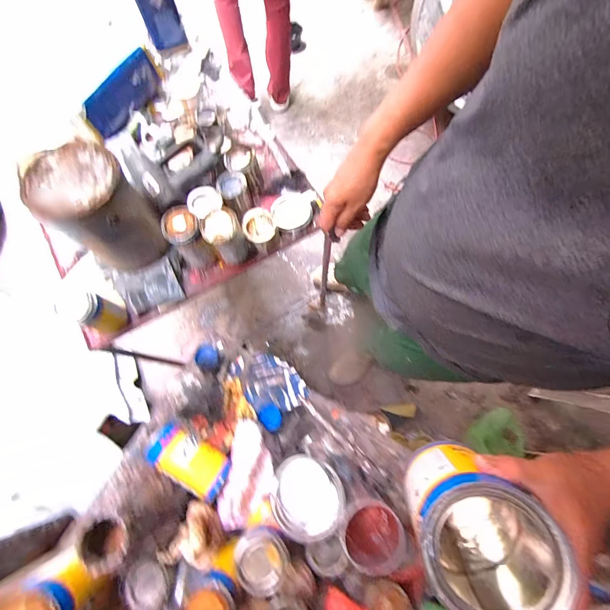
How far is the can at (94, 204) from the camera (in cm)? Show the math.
Edge pixels: (45, 150), (137, 270)
True size: about 29.8 cm
Size in the image = sqrt((137 - 45)^2 + (270 - 150)^2) = 151 px
Focal length: about 310 px
Depth = focal length * true size / size in the image = 310 * 29.8 / 151 = 61.2 cm
